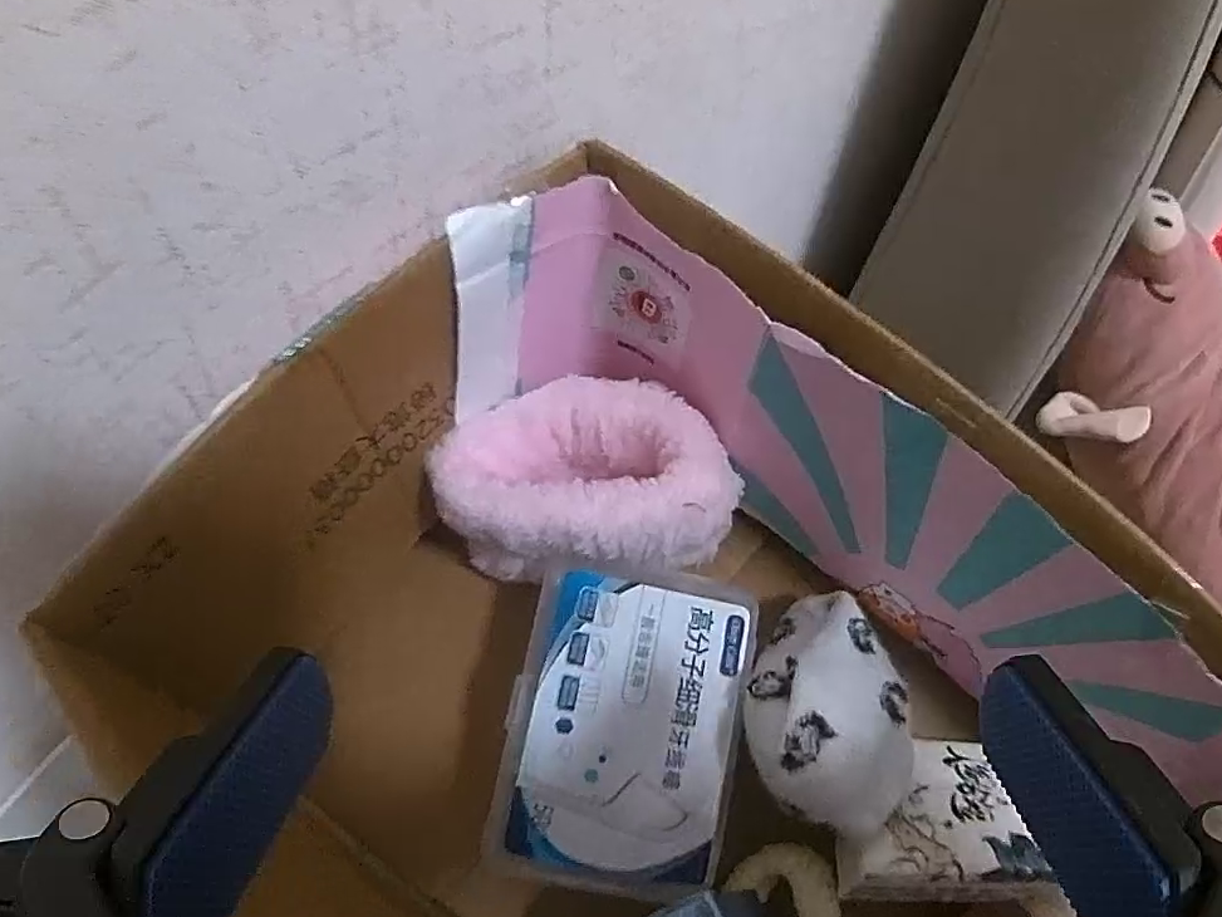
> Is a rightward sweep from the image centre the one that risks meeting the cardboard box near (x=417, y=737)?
no
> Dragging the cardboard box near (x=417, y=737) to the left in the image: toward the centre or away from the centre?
away from the centre
